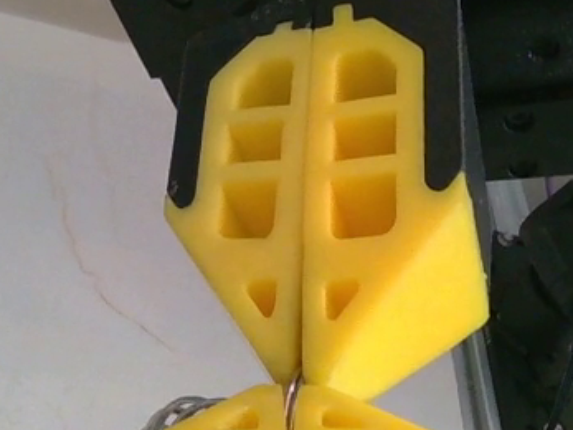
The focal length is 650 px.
Comparing how far the spot at column 154, row 113 and the spot at column 474, row 257 are from the camera, the nearer is the spot at column 474, row 257.
The z-distance from the camera to the spot at column 113, row 111 is fifty-eight centimetres.
The camera sees the spot at column 202, row 422 at a depth of eight centimetres.
